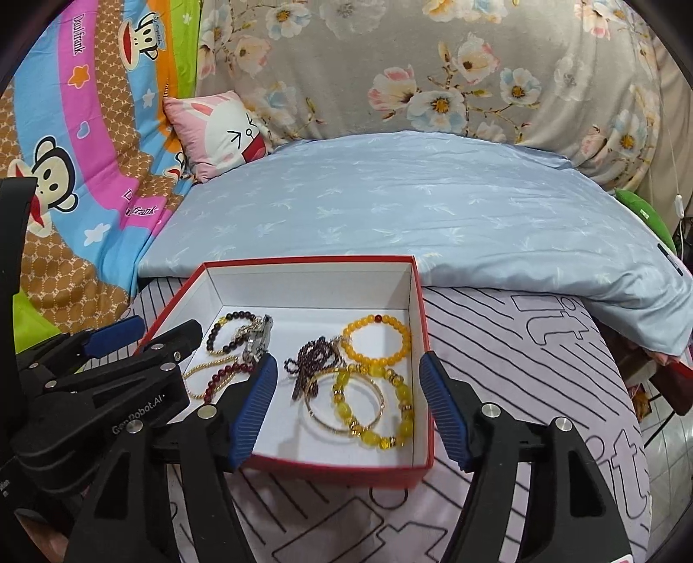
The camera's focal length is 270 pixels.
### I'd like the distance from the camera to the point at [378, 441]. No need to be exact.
~0.17 m.

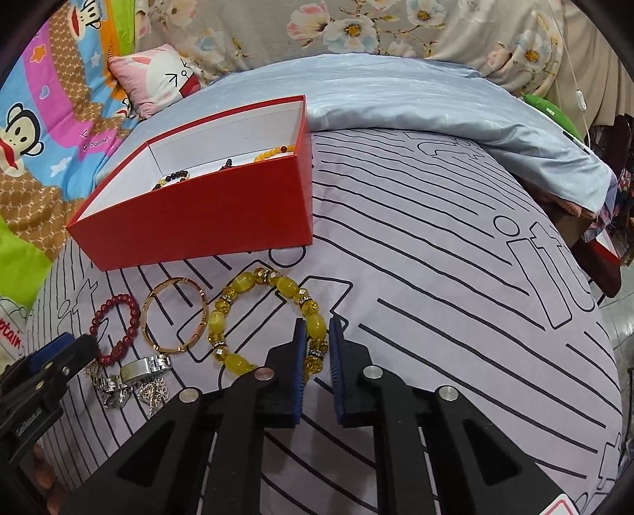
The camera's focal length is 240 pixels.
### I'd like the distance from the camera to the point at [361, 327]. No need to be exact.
~0.13 m.

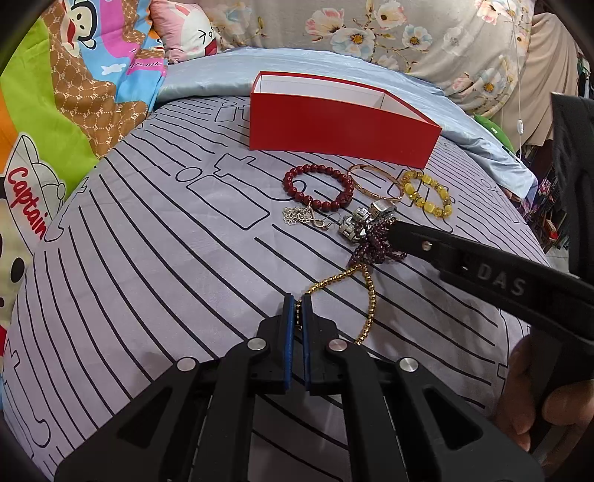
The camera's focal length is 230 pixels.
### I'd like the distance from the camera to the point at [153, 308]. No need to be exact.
~0.11 m.

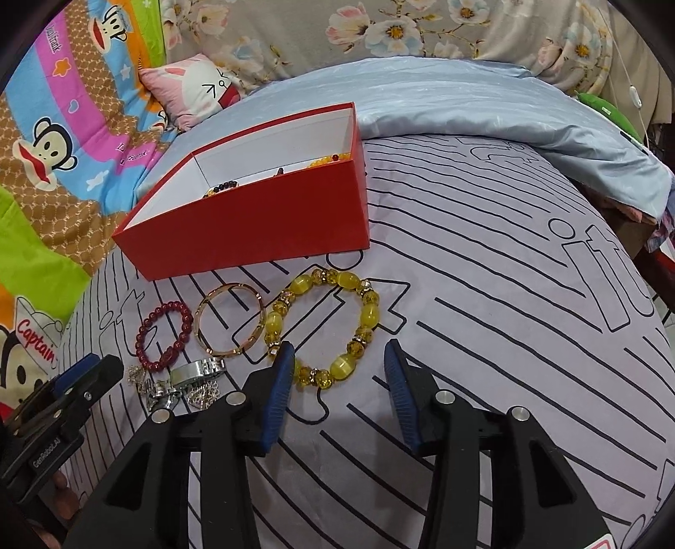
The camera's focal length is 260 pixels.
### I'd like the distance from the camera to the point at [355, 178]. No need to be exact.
~0.14 m.

